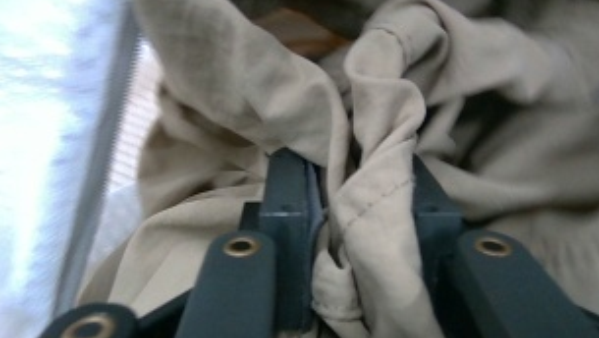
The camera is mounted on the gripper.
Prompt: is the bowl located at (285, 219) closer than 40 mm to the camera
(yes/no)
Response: Bowl not visible

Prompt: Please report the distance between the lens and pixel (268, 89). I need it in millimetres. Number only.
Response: 91

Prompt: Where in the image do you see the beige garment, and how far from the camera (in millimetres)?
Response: (381, 91), 84 mm

